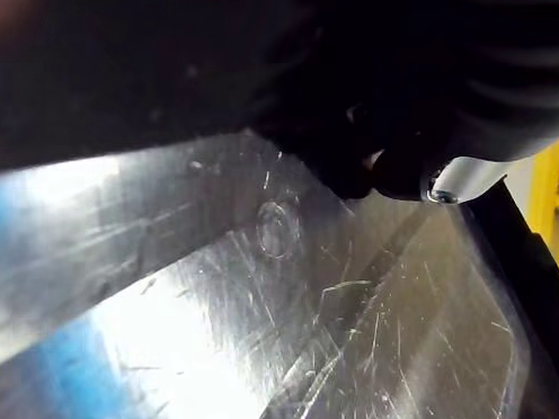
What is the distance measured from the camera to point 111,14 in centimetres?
6.7

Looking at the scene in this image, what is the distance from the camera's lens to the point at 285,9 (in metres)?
0.09

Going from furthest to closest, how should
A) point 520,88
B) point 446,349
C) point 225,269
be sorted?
1. point 446,349
2. point 225,269
3. point 520,88

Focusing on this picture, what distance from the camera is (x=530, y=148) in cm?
7.1

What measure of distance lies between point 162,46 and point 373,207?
0.08 m

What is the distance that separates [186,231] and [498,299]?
0.17 metres

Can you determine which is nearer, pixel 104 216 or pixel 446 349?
pixel 104 216

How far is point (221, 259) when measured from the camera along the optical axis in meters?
0.08

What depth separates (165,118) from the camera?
2.91 inches

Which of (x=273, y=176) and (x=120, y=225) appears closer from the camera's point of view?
(x=120, y=225)

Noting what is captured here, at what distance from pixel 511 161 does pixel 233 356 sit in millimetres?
78

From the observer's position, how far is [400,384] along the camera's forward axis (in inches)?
4.32

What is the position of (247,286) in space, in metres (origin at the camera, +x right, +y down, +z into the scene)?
(-0.007, 0.018, 0.081)

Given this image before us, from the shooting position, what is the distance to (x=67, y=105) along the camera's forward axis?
0.07 m

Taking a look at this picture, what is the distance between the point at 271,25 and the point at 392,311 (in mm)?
95

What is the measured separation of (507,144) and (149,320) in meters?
0.08

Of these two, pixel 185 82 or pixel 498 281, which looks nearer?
pixel 185 82

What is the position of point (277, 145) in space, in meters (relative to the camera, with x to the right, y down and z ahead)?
(0.000, -0.017, 0.092)

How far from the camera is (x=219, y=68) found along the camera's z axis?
0.08 meters

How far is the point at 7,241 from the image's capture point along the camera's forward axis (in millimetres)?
58

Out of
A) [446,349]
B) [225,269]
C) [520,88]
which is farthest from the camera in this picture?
[446,349]

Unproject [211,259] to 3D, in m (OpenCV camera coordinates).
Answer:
(-0.015, 0.011, 0.077)
